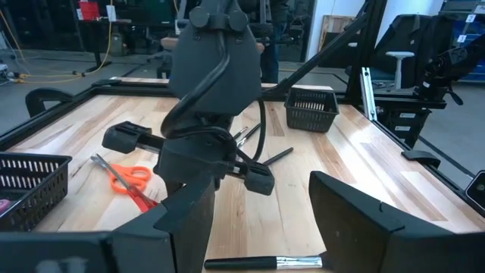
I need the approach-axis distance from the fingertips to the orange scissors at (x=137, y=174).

About 9.3in along the axis.

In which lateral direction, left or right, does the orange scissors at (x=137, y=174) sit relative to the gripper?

That's left.

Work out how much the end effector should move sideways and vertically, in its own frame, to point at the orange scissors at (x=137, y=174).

Shift 6.8in left and 4.9in down.

